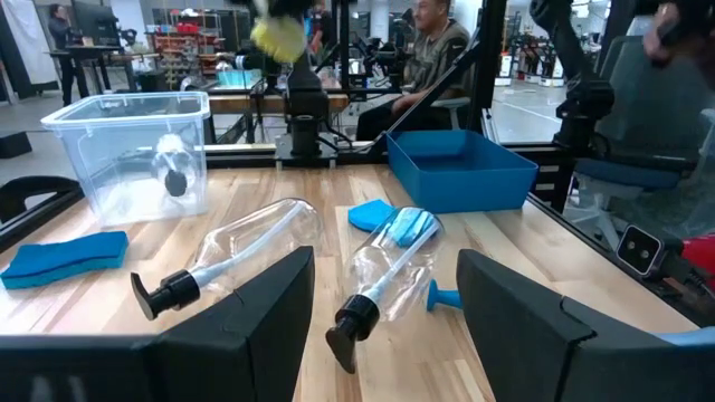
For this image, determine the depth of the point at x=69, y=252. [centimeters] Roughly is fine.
41 centimeters.
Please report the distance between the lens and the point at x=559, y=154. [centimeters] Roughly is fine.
81 centimeters.
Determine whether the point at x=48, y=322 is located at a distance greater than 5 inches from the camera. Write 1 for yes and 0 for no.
1
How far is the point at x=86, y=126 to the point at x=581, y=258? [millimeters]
611 millimeters.
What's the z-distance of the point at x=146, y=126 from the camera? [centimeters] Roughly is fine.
45 centimeters.
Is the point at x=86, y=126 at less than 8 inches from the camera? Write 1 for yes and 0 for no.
0
